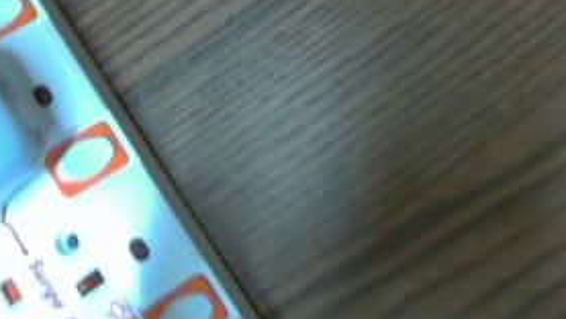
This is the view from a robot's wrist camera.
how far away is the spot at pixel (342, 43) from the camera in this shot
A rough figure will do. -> 0.22m
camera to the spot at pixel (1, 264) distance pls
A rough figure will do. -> 0.20m
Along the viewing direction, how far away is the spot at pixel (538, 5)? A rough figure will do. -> 0.21m
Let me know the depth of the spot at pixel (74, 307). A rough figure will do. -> 0.20m
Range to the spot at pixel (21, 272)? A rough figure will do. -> 0.20m
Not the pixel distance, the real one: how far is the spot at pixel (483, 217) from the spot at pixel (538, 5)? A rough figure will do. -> 0.07m
